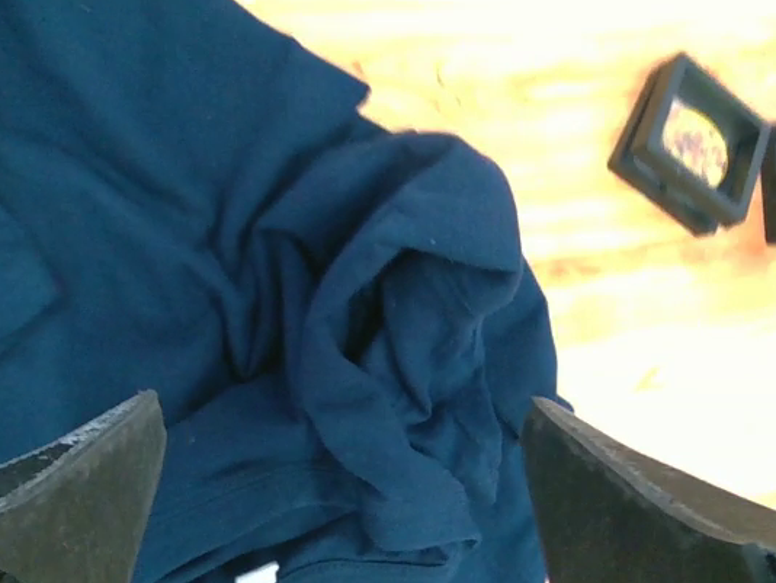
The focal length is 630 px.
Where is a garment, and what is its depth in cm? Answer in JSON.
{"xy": [73, 205], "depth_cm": 22.4}
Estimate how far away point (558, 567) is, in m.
0.12
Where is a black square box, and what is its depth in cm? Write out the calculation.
Location: (706, 205)
Opposite edges: (637, 103), (751, 191)
Size in the image = √((751 − 637)² + (191 − 103)²) = 144 px
Real size ≈ 7.5 cm
Distance from the camera = focal length × real size / size in the image = 630 × 7.5 / 144 = 32.8 cm
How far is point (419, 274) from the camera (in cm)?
22.7
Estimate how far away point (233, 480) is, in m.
0.24
